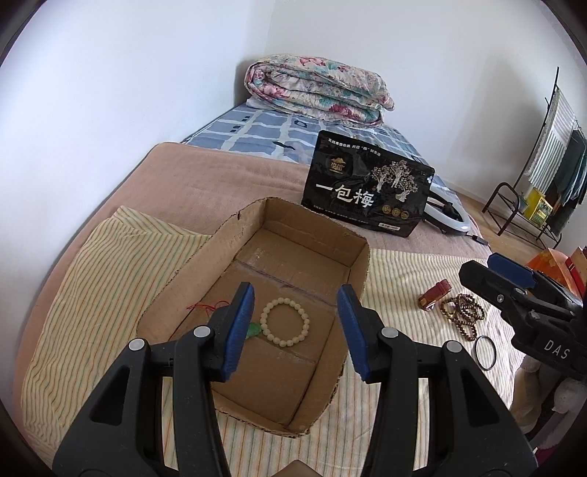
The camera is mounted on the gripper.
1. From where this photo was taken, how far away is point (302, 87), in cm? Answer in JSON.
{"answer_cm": 92.3}
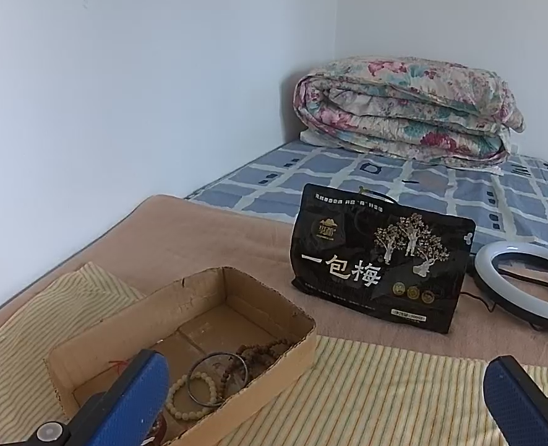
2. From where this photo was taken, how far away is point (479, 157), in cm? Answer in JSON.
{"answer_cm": 106.4}
